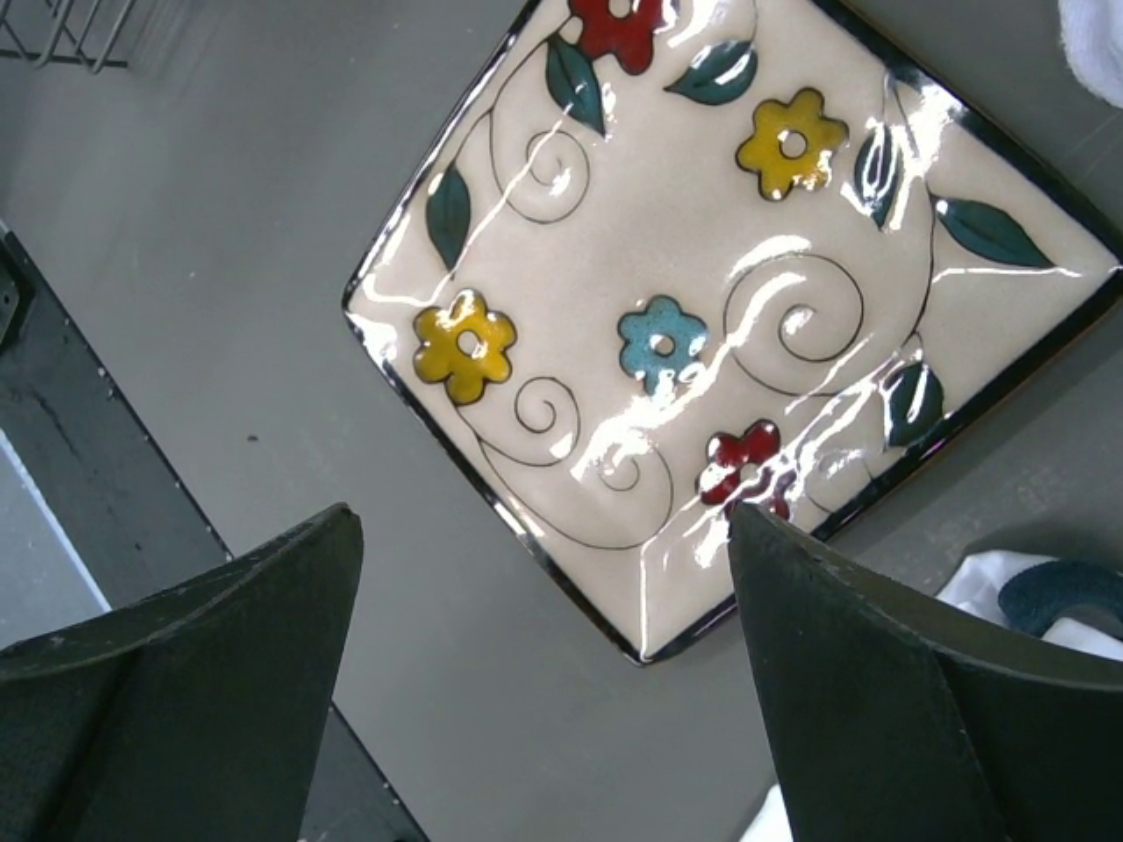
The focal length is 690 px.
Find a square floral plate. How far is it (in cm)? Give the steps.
Position in the image: (702, 299)
Opposite edges: (456, 462), (921, 68)
Size in pixels = √((921 - 456)² + (462 - 68)²) = 609 px
Real size ≈ 21.3 cm
Depth = focal length × real size / size in pixels = 690 × 21.3 / 609 = 24.1 cm
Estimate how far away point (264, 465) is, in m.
0.375
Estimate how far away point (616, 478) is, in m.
0.269
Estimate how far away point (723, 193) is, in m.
0.239
